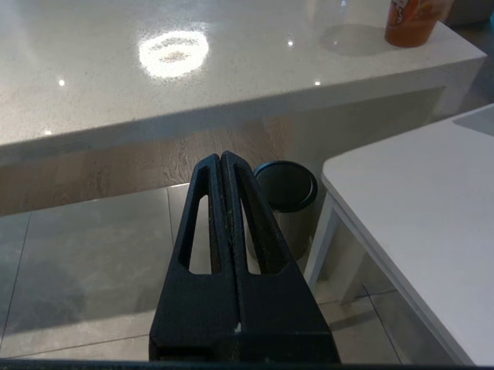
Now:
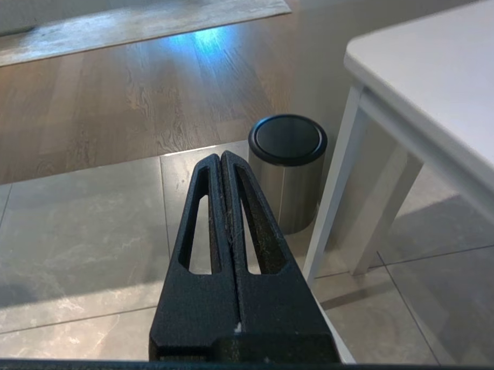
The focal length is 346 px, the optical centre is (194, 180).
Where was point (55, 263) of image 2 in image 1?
[74, 290]
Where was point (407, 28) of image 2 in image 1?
[372, 145]
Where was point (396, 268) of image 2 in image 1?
[378, 298]
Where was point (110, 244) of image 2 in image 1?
[123, 272]
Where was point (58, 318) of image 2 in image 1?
[79, 341]
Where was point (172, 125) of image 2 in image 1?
[177, 156]
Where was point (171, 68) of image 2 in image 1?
hidden
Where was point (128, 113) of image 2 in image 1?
[136, 143]
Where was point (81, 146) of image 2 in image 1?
[94, 176]
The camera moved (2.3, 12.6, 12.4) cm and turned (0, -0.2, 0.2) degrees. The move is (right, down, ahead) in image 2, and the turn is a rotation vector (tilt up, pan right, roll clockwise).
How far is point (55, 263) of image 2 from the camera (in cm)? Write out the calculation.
Match in image 1: (74, 290)
Lens distortion: small
With the camera's turn undone = (74, 290) rotated by (0, 0.2, -0.2) degrees = (76, 290)
Shift in y = 290 - 263 = 27 px
Pixels from centre = 290 - 180 = 110 px
Depth = (focal length * move down - pixels from centre * move ahead) / shift = (346 * 12.6 - 110 * 12.4) / 27 = (4359.6 - 1364) / 27 = 2995.6 / 27 = 110.9 cm
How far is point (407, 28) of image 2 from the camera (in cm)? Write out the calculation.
Match in image 1: (372, 145)
Lens distortion: small
With the camera's turn undone = (372, 145) rotated by (0, 0.2, -0.2) degrees = (373, 144)
Shift in y = 144 - 28 = 116 px
Pixels from centre = 144 - 180 = -36 px
Depth = (focal length * move down - pixels from centre * move ahead) / shift = (346 * 12.6 - (-36) * 12.4) / 116 = (4359.6 - (-446.4)) / 116 = 4806 / 116 = 41.4 cm
